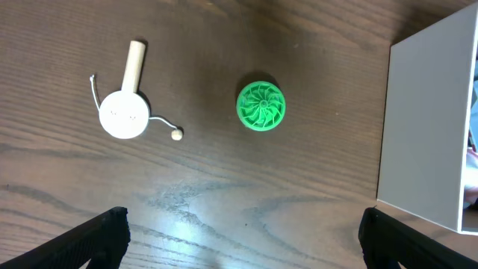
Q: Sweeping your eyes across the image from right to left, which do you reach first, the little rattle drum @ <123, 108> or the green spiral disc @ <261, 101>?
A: the green spiral disc
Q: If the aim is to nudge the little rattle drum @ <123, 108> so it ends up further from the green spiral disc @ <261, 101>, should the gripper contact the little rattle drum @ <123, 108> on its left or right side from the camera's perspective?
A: right
